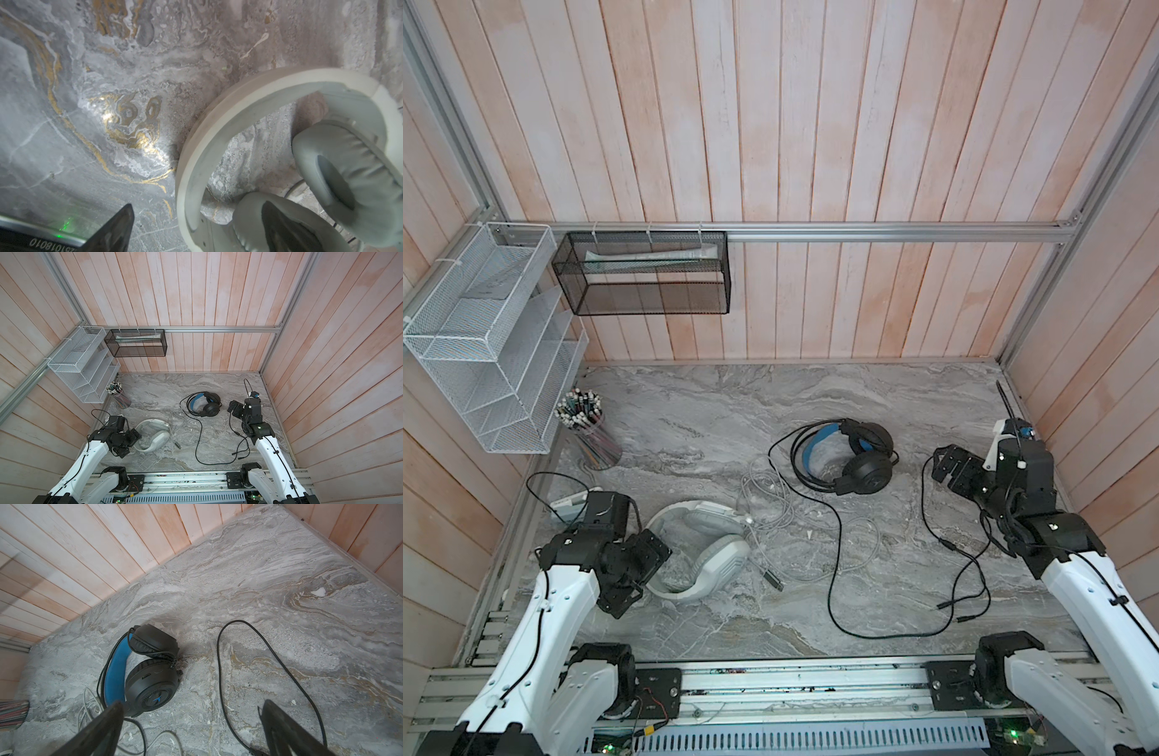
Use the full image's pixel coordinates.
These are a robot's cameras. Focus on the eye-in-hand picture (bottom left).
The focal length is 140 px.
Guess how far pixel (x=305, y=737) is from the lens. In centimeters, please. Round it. The camera is 6 centimeters from pixel (x=305, y=737).
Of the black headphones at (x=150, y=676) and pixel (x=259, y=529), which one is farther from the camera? I'd go with pixel (x=259, y=529).
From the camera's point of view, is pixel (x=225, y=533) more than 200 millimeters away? Yep
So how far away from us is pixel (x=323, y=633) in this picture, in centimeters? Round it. Somewhere near 24 centimeters.
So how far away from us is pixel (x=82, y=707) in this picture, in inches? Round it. 15 inches, roughly.
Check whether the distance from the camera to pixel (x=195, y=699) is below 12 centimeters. Nope
